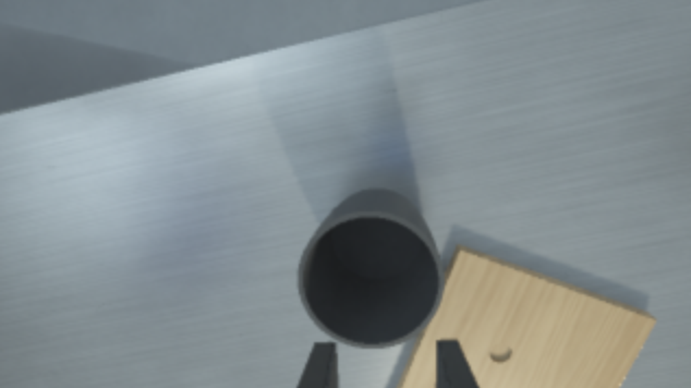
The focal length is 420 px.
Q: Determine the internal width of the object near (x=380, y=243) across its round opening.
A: 2 in
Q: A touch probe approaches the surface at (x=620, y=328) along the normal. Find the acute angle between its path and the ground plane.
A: 90°
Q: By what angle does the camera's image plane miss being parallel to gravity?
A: 76°
